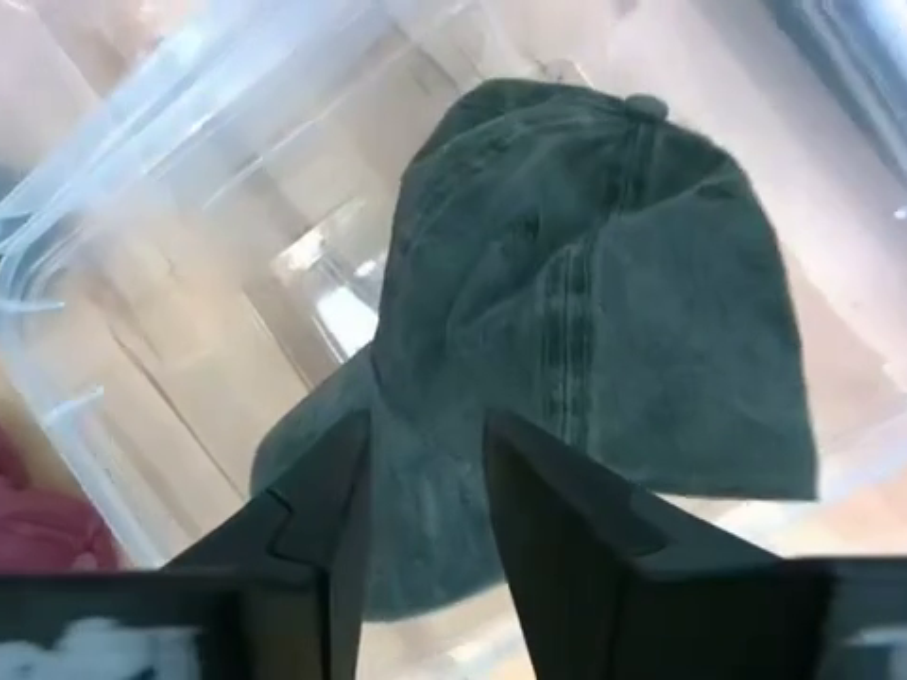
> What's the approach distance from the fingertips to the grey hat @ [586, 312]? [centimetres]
The remaining forward travel before the fingers are even with the grey hat @ [586, 312] is 6.7 cm.
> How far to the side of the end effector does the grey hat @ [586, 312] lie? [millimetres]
The left/right gap between the gripper fingers and the grey hat @ [586, 312] measures 46 mm right.
